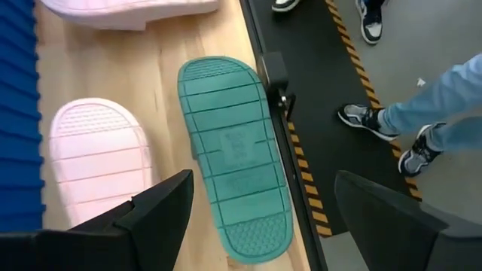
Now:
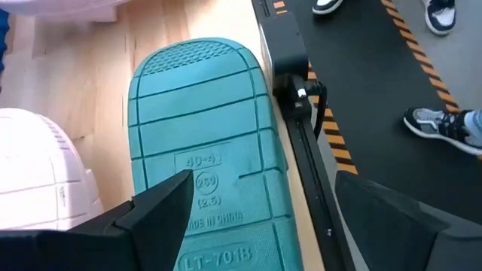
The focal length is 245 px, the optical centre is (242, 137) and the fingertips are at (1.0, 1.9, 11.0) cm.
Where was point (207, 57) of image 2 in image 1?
[227, 72]
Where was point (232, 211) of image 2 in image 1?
[252, 159]
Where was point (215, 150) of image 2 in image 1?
[240, 129]
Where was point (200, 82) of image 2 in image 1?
[225, 88]
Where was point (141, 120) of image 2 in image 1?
[192, 110]
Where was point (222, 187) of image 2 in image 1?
[246, 148]
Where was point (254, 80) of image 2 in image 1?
[259, 90]
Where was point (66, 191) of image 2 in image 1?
[148, 151]
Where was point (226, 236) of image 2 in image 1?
[250, 171]
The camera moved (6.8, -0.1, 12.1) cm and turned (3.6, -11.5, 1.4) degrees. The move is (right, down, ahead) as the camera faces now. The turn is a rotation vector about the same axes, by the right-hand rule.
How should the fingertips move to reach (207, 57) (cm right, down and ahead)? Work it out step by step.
Same point in image 1: (227, 72)
Lens distortion: small
Corrected for the turn = (227, 72) rotated by (-3.6, 11.5, -1.4) degrees = (275, 88)
Disparity in x = 275 - 207 = 68 px
Pixels from centre = 275 - 242 = 33 px
Depth = (focal length * move right - pixels from centre * move ahead) / disparity = (245 * 6.8 - 33 * 12.1) / 68 = (1666 - 399.3) / 68 = 1266.7 / 68 = 18.6 cm
Right of the camera = (x - centre x) * depth / focal length = (207 - 242) * 18.6 / 245 = -2.7 cm
Down from the camera = (y - centre y) * depth / focal length = (57 - 137) * 18.6 / 245 = -6.1 cm
Offset = (right, down, depth) - fingertips = (-2.7, -6.1, 18.6) - (1.0, 1.9, 11.0) = (-3.7, -8.0, 7.6) cm
If I closed now, would that point be between the fingertips? no
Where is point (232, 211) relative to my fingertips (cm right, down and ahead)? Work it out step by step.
Same point in image 1: (252, 159)
Lens distortion: small
Corrected for the turn = (252, 159) rotated by (-3.6, 11.5, -1.4) degrees = (303, 175)
Disparity in x = 303 - 232 = 71 px
Pixels from centre = 303 - 242 = 61 px
Depth = (focal length * move right - pixels from centre * move ahead) / disparity = (245 * 6.8 - 61 * 12.1) / 71 = (1666 - 738.1) / 71 = 927.9 / 71 = 13.1 cm
Right of the camera = (x - centre x) * depth / focal length = (232 - 242) * 13.1 / 245 = -0.5 cm
Down from the camera = (y - centre y) * depth / focal length = (211 - 137) * 13.1 / 245 = 4.0 cm
Offset = (right, down, depth) - fingertips = (-0.5, 4.0, 13.1) - (1.0, 1.9, 11.0) = (-1.5, 2.1, 2.1) cm
If I closed now, would that point be between the fingertips? no
